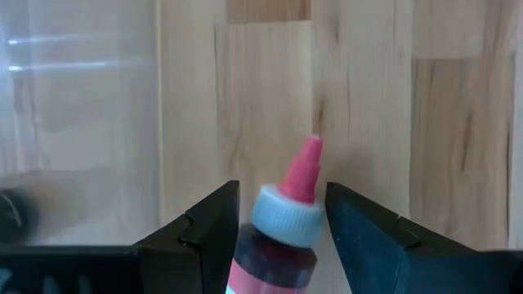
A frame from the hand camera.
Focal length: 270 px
State the lateral offset of the red bottle at (274,256) with respect to the gripper tips. Use m. Looks like 0.006 m left.
